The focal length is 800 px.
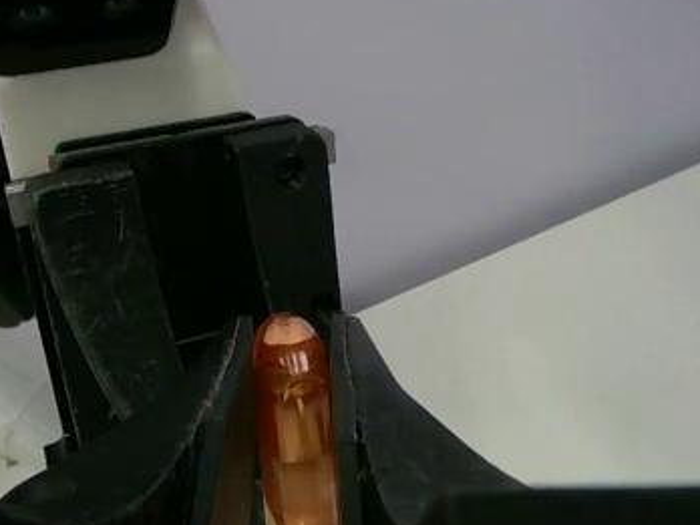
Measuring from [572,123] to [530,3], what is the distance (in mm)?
131

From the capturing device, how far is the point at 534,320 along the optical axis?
0.652 meters

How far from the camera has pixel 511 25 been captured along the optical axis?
0.667 meters

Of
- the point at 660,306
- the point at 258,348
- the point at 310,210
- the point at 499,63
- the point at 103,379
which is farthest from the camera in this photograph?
the point at 499,63

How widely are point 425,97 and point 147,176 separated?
55.8 centimetres

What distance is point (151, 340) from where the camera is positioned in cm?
15.5

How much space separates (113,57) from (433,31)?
1.735 feet

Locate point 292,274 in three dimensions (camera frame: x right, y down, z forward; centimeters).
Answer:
(-1.3, 0.3, 17.3)

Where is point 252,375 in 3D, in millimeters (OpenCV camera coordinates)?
(-15, 17, 124)

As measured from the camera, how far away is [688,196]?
0.681 metres

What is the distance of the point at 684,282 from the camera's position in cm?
61.8

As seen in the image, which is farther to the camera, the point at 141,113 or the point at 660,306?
the point at 660,306

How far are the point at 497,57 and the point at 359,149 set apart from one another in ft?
0.476

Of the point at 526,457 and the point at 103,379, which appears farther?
the point at 526,457

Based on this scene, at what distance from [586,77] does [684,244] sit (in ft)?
0.570

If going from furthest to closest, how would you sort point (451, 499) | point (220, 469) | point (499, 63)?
point (499, 63), point (220, 469), point (451, 499)

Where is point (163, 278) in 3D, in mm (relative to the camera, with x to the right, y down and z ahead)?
(-40, 3, 169)

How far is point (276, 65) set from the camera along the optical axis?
0.656 metres

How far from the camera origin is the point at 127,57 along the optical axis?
6.61 inches

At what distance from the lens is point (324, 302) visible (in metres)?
0.175

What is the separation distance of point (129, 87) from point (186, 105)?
0.013 metres

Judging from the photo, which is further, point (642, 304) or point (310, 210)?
point (642, 304)

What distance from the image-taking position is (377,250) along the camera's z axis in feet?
2.603
